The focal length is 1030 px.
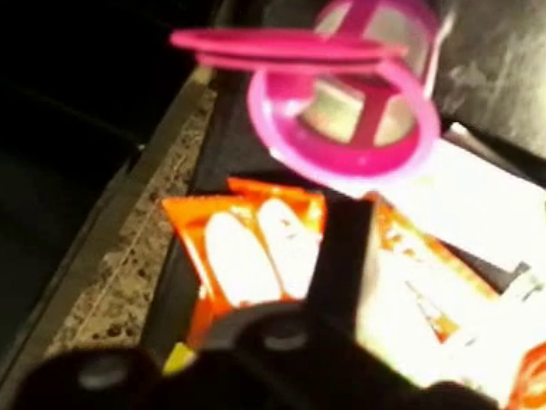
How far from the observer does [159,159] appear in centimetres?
65.7

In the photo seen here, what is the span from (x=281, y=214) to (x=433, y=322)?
0.220 feet

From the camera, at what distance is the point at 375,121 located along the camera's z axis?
0.269 metres

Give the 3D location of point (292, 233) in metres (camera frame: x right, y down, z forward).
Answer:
(0.008, 0.010, 0.378)

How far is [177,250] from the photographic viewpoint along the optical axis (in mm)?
417

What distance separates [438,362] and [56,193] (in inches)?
9.23

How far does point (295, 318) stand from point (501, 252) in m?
0.251

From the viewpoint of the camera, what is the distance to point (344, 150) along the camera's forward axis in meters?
0.274

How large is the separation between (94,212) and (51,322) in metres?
0.056

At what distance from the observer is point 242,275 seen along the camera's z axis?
0.401 metres

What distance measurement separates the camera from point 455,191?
1.118ft

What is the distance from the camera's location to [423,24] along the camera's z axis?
0.926ft

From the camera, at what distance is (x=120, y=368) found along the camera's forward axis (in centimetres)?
11.3

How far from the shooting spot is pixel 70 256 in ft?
1.723

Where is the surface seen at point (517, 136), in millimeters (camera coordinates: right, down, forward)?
(77, -21, 320)

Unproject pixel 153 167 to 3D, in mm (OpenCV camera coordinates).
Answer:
(-70, -23, 649)

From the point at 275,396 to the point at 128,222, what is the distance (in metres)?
0.556

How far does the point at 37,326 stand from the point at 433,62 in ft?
0.936
